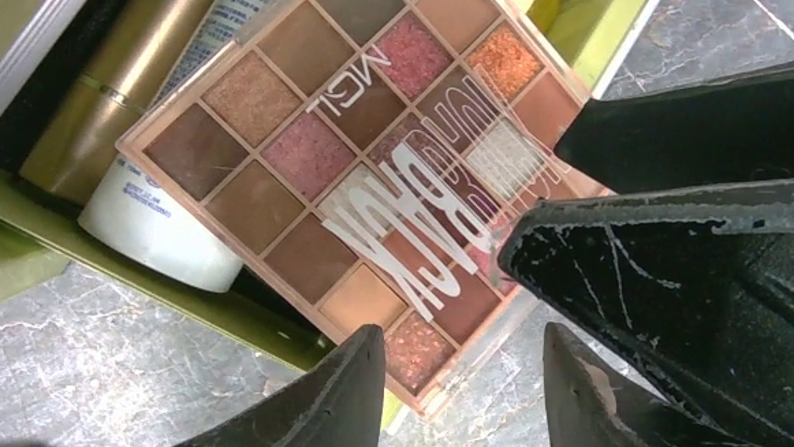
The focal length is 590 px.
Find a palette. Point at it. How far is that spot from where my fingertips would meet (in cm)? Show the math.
Where the fingertips would meet: pixel (461, 338), depth ≈ 14.9 cm
Palette: pixel (350, 145), depth ≈ 15.6 cm
Ahead = object depth - fingertip depth = 15.6 - 14.9 = 0.7 cm
Right of the fingertips ≈ -2.9 cm
Down from the fingertips ≈ -5.0 cm
Total distance = sqrt(ahead^2 + right^2 + down^2) = sqrt(0.7^2 + (-2.9)^2 + (-5.0)^2) = 5.8 cm
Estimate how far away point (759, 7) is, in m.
0.290
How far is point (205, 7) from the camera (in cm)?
16.5
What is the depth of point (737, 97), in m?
0.111
